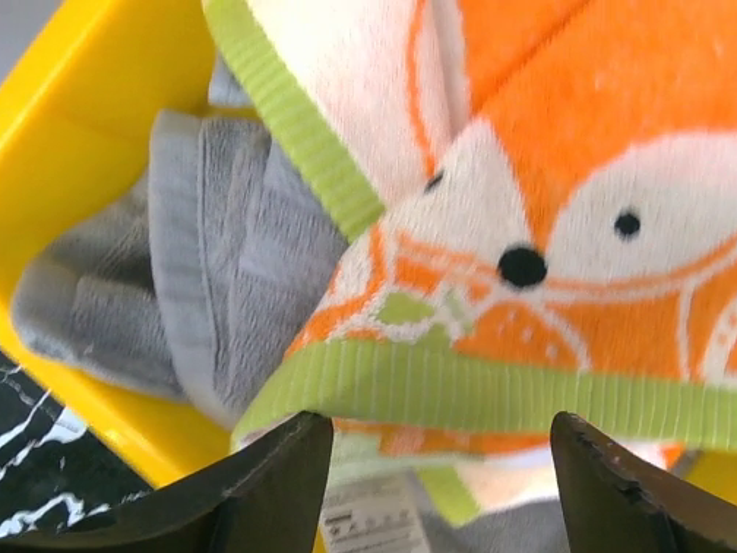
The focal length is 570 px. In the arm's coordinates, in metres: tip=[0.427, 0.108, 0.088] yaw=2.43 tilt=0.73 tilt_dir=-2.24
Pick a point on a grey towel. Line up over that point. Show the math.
Grey towel: at (198, 278)
Spot straight below the gripper: (442, 423)
Gap right in the picture ≈ -0.077 m
Gap up in the picture ≈ 0.038 m
Picture right, in the arm's axes = (cos(yaw), sin(yaw)) = (cos(2.43), sin(2.43)) = (-0.757, 0.653)
Picture up, in the arm's axes = (-sin(yaw), cos(yaw)) = (-0.653, -0.757)
Move = gap right · picture right + gap up · picture up = -0.077 · (-0.757, 0.653) + 0.038 · (-0.653, -0.757) = (0.033, -0.079) m
Target = tip + move = (0.427, 0.108) + (0.033, -0.079) = (0.460, 0.029) m
Distance to move = √(0.033² + (-0.079)²) = 0.086 m
Already lined up (within 0.02 m)? 0.086 ≥ 0.02, so no
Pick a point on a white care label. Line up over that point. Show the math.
White care label: at (366, 528)
Spot straight below the gripper: (442, 423)
Gap right in the picture ≈ -0.023 m
Gap up in the picture ≈ -0.039 m
Picture right, in the arm's axes = (cos(yaw), sin(yaw)) = (cos(2.43), sin(2.43)) = (-0.757, 0.653)
Picture up, in the arm's axes = (-sin(yaw), cos(yaw)) = (-0.653, -0.757)
Move = gap right · picture right + gap up · picture up = -0.023 · (-0.757, 0.653) + (-0.039) · (-0.653, -0.757) = (0.043, 0.015) m
Target = tip + move = (0.427, 0.108) + (0.043, 0.015) = (0.470, 0.123) m
Distance to move = √(0.043² + 0.015²) = 0.046 m
Already lined up (within 0.02 m)? 0.046 ≥ 0.02, so no
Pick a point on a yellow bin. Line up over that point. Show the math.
Yellow bin: at (66, 117)
Spot straight below the gripper: (442, 423)
Gap right in the picture ≈ -0.109 m
Gap up in the picture ≈ 0.083 m
Picture right, in the arm's axes = (cos(yaw), sin(yaw)) = (cos(2.43), sin(2.43)) = (-0.757, 0.653)
Picture up, in the arm's axes = (-sin(yaw), cos(yaw)) = (-0.653, -0.757)
Move = gap right · picture right + gap up · picture up = -0.109 · (-0.757, 0.653) + 0.083 · (-0.653, -0.757) = (0.028, -0.134) m
Target = tip + move = (0.427, 0.108) + (0.028, -0.134) = (0.455, -0.026) m
Distance to move = √(0.028² + (-0.134)²) = 0.137 m
Already lined up (within 0.02 m)? 0.137 ≥ 0.02, so no
